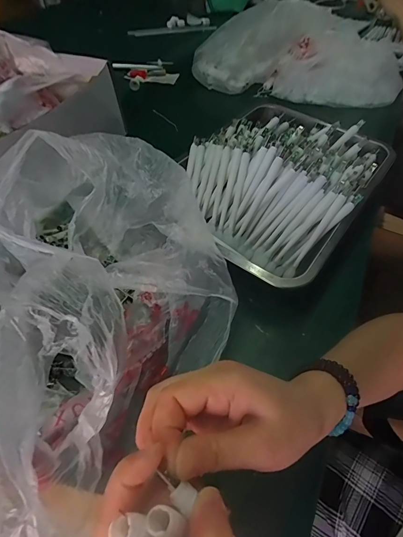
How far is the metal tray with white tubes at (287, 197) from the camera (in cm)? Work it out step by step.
Edge pixels: (359, 124), (255, 276)
True size: about 26.5 cm
Apparent size = sqrt((359 - 255)^2 + (276 - 124)^2) = 184 px
Focal length: about 340 px
Depth = focal length * true size / apparent size = 340 * 26.5 / 184 = 49.0 cm
